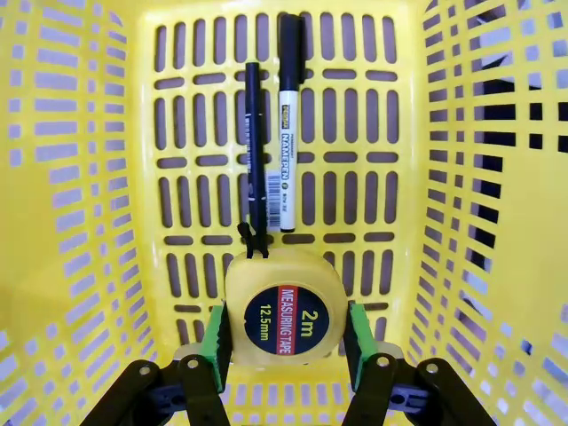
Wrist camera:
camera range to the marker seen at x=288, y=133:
19cm
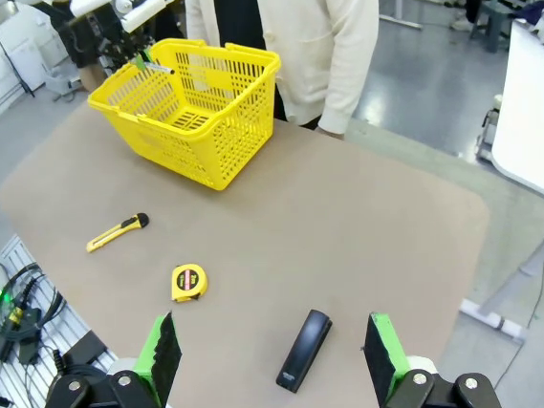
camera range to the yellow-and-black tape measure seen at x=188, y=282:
54cm
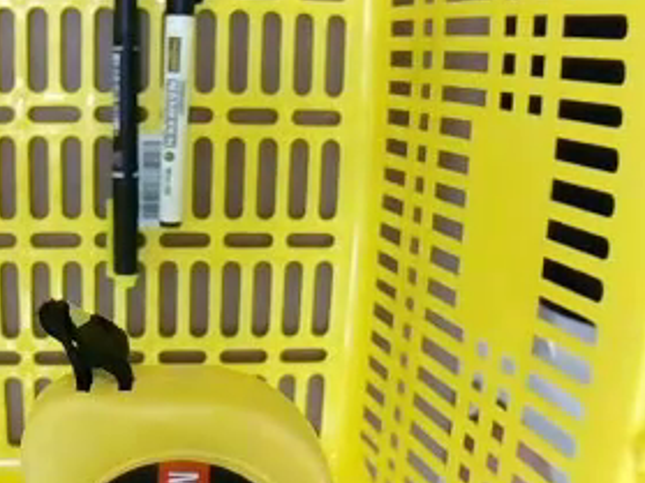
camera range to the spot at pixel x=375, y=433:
36cm
